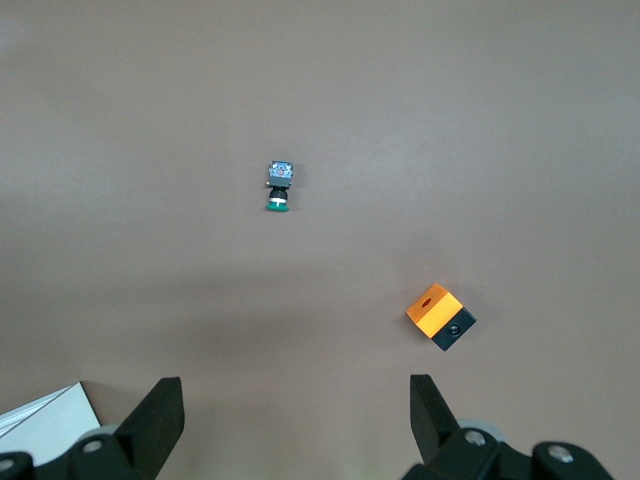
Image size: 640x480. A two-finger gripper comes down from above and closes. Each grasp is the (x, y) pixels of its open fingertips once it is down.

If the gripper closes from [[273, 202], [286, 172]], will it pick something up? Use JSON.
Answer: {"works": false, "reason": "too_narrow"}

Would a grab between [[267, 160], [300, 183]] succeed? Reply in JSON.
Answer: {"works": true}

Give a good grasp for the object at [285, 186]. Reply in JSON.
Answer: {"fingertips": [[264, 185], [296, 189]]}

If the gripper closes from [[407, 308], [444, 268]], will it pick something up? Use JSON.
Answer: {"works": false, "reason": "misses"}

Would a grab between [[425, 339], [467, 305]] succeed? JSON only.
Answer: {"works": true}

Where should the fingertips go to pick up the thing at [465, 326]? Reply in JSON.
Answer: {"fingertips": [[422, 337], [459, 295]]}

